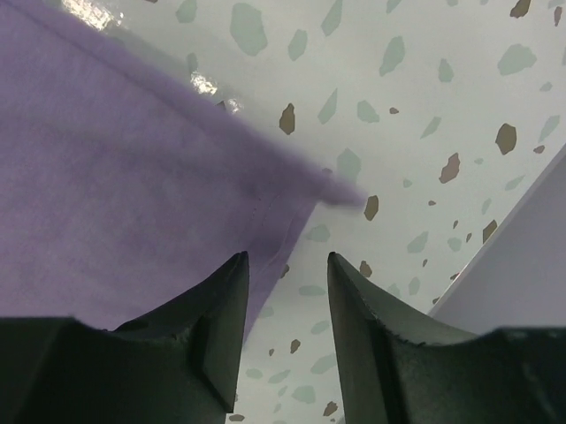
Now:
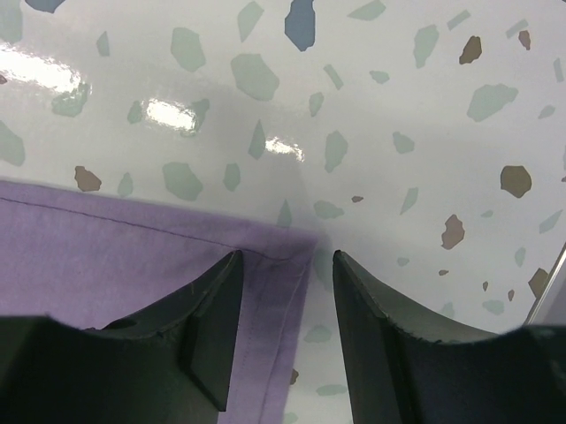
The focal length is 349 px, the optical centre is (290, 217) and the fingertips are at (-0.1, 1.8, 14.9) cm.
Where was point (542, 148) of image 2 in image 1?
[532, 118]
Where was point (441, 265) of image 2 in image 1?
[432, 196]
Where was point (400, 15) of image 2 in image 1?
out of view
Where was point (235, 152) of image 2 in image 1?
[309, 19]
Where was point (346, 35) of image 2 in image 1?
out of view
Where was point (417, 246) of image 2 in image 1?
[422, 172]
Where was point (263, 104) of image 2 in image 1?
out of view
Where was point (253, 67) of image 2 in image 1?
out of view
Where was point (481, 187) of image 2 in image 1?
[483, 136]
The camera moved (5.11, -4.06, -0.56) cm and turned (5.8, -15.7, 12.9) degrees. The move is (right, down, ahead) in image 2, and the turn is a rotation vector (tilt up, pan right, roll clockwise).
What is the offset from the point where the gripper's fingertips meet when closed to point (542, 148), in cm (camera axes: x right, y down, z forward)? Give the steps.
Match in image 1: (532, 118)
Lens distortion: small
Without the rotation = (532, 118) rotated by (-5.8, 15.7, -12.9) degrees = (662, 59)
Disparity in x = 662 - 542 = 120 px
Pixels from centre = 662 - 290 = 372 px
Depth = (focal length · move right - pixels from centre · move ahead) / disparity = (349 · 5.11 - 372 · (-0.56)) / 120 = (1783.39 - (-208.32)) / 120 = 1991.71 / 120 = 16.6 cm
Right of the camera ≈ 12.2 cm
Down from the camera ≈ -3.3 cm
From the fingertips = (right, down, depth) - fingertips = (12.2, -3.3, 16.6) - (-0.1, 1.8, 14.9) = (12.3, -5.1, 1.7) cm
Would the fingertips close on that exact spot? no
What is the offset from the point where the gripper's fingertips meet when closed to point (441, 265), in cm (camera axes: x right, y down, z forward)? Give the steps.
Match in image 1: (432, 196)
Lens distortion: small
Without the rotation = (432, 196) rotated by (-5.8, 15.7, -12.9) degrees = (553, 183)
Disparity in x = 553 - 441 = 112 px
Pixels from centre = 553 - 290 = 263 px
Depth = (focal length · move right - pixels from centre · move ahead) / disparity = (349 · 5.11 - 263 · (-0.56)) / 112 = (1783.39 - (-147.28)) / 112 = 1930.67 / 112 = 17.2 cm
Right of the camera = (x - centre x) · depth / focal length = (441 - 290) · 17.2 / 349 = 7.4 cm
Down from the camera = (y - centre y) · depth / focal length = (265 - 217) · 17.2 / 349 = 2.4 cm
From the fingertips = (right, down, depth) - fingertips = (7.4, 2.4, 17.2) - (-0.1, 1.8, 14.9) = (7.5, 0.6, 2.3) cm
Would the fingertips close on that exact spot? no
